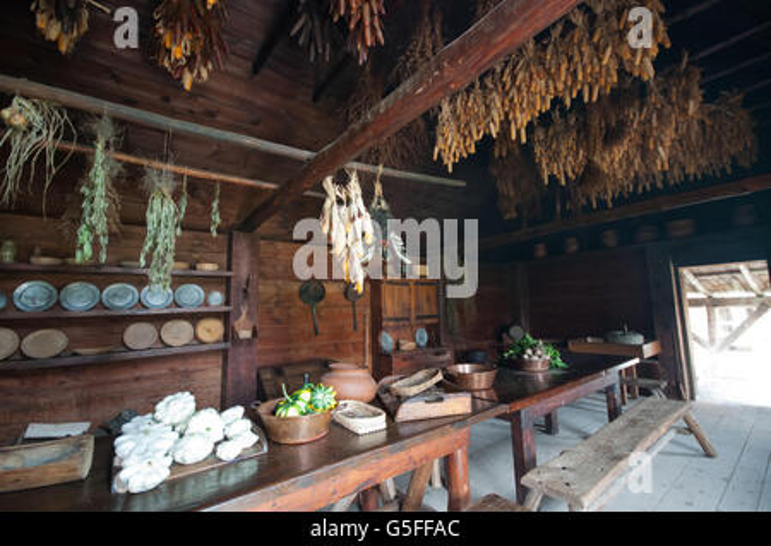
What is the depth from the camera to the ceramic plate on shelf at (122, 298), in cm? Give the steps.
Opposite edges: (100, 296), (139, 296)
Real span across the line of sight ≈ 35.3 cm
Span in the image = 139 − 100 = 39 px
Focal length ≈ 330 px
Distance = focal length × real span ÷ span in the image = 330 × 35.3 ÷ 39 = 298.7 cm
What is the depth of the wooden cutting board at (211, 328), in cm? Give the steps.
Opposite edges: (194, 330), (224, 330)
Real span across the line of sight ≈ 32.4 cm
Span in the image = 224 − 194 = 30 px
Distance = focal length × real span ÷ span in the image = 330 × 32.4 ÷ 30 = 356.4 cm
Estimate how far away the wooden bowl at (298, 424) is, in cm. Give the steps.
Opposite edges: (254, 410), (329, 426)
Real span across the line of sight ≈ 35.7 cm
Span in the image = √((329 − 254)² + (426 − 410)²) = 77 px
Distance = focal length × real span ÷ span in the image = 330 × 35.7 ÷ 77 = 153.0 cm
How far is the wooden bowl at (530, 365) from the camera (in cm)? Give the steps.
Opposite edges: (516, 365), (550, 365)
Real span across the line of sight ≈ 31.2 cm
Span in the image = 550 − 516 = 34 px
Distance = focal length × real span ÷ span in the image = 330 × 31.2 ÷ 34 = 302.8 cm
